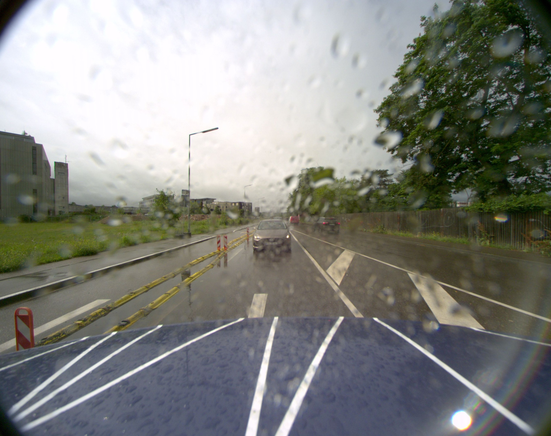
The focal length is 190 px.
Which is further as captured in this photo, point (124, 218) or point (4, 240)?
point (124, 218)

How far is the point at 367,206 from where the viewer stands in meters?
72.7

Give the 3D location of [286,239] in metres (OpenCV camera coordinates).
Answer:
(0.49, 0.93, 9.51)

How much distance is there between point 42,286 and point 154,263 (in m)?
2.96

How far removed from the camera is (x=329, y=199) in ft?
104

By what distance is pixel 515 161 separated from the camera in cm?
1633

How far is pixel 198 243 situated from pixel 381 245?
16202 mm

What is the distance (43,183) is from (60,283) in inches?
3359

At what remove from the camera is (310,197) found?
129 feet

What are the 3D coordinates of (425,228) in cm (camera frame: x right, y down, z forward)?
(1066, 62, 1386)

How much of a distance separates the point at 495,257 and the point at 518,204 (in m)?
3.06

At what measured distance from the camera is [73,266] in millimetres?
6438

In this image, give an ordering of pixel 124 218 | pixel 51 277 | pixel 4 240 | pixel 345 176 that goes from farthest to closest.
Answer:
pixel 124 218 → pixel 345 176 → pixel 4 240 → pixel 51 277

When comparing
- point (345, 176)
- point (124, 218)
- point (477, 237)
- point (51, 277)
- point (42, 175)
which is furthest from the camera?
point (42, 175)

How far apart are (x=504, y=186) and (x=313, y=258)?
68.2ft

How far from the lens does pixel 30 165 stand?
5680 cm

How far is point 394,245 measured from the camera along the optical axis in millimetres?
17087

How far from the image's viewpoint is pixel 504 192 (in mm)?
16670

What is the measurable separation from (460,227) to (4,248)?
25634mm

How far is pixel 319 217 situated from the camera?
131 feet

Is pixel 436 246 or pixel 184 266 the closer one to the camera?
pixel 184 266

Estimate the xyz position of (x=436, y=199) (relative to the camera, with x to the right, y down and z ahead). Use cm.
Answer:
(4871, -619, 5907)

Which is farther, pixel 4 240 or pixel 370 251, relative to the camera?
pixel 4 240
